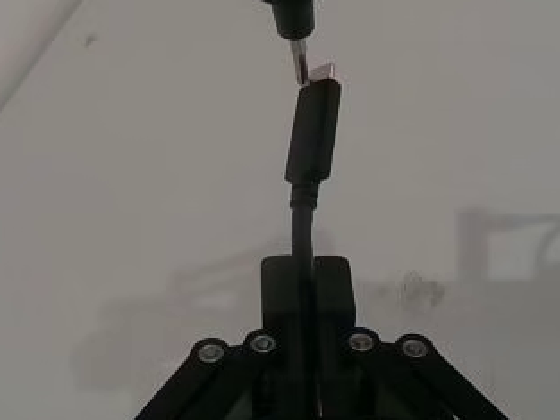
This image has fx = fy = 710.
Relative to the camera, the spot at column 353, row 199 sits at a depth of 0.310m.
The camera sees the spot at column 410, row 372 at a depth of 0.138m.
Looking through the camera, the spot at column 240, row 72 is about 0.380m away.
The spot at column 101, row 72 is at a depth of 0.427m.
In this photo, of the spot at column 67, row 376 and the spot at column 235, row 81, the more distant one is the spot at column 235, row 81.
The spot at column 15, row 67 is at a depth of 0.461m.
